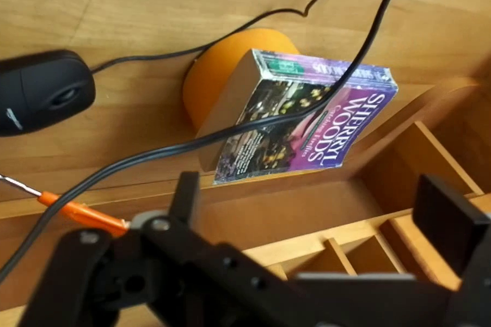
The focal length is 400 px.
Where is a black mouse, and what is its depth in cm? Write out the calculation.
Position in the image: (8, 97)
Endpoints: (5, 60), (20, 133)
Apparent size = √((20 − 5)² + (133 − 60)²) = 75 px
Actual size ≈ 5.1 cm
Depth = focal length × actual size ÷ apparent size = 400 × 5.1 ÷ 75 = 27.2 cm
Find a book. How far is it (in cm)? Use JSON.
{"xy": [279, 83], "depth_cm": 28.3}
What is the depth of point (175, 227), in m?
0.115
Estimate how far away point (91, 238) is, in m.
0.106
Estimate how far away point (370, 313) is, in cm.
8.4
